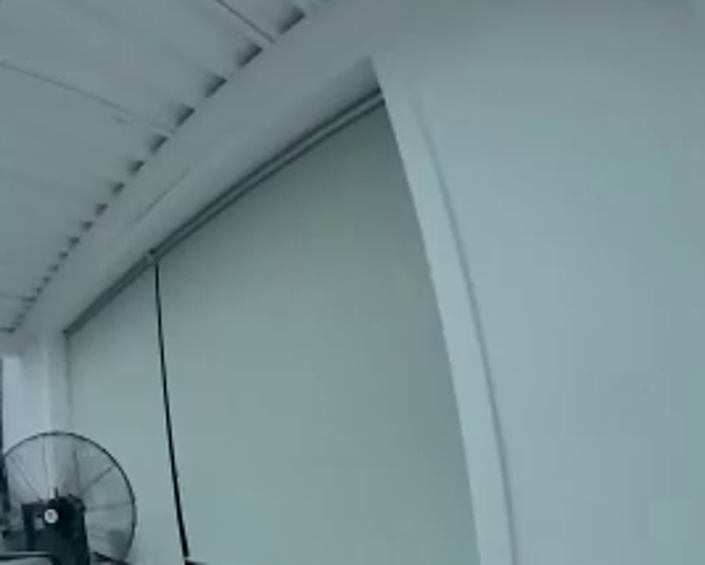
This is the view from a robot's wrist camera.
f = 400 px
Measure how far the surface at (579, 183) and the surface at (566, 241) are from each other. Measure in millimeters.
167 mm
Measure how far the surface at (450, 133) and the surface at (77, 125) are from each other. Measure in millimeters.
1898 mm
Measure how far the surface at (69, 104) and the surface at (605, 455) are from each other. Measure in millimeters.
2624 mm
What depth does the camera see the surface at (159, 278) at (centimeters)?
250.5 cm
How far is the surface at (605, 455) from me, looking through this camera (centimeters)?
84.4 cm
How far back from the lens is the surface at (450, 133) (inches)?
51.5 in
